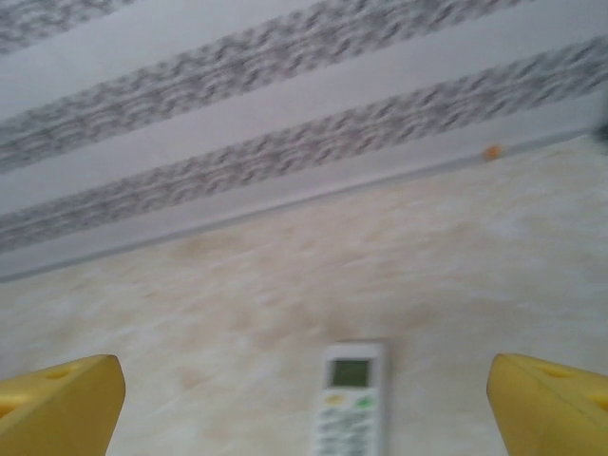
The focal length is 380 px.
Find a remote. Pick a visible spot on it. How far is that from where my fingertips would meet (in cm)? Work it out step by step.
Where the fingertips would meet: pixel (306, 373), depth ≈ 9.3 cm
Remote: pixel (351, 417), depth ≈ 28.7 cm
Ahead = object depth - fingertip depth = 28.7 - 9.3 = 19.4 cm
Right of the fingertips ≈ 3.6 cm
Down from the fingertips ≈ 10.8 cm
Straight-line distance = sqrt(ahead^2 + right^2 + down^2) = sqrt(19.4^2 + 3.6^2 + 10.8^2) = 22.5 cm
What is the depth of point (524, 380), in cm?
8.0
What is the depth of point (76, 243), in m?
0.664
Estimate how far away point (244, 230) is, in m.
0.543
